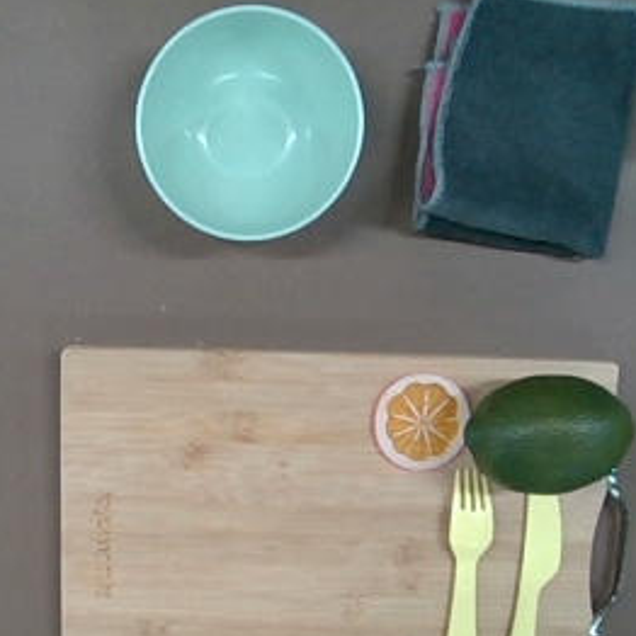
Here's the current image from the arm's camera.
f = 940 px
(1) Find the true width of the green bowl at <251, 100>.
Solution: Roughly 4.7 in.
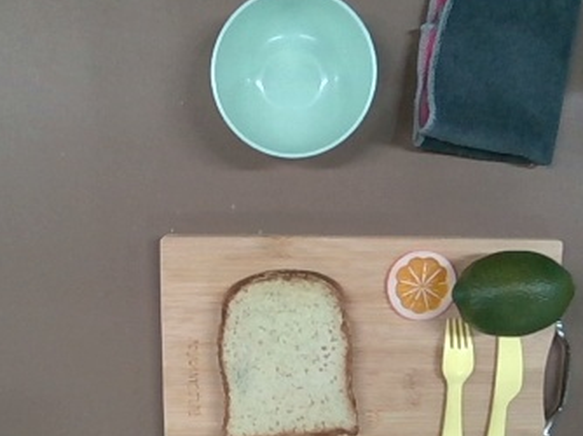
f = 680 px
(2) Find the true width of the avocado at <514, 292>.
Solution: Roughly 3.4 in.
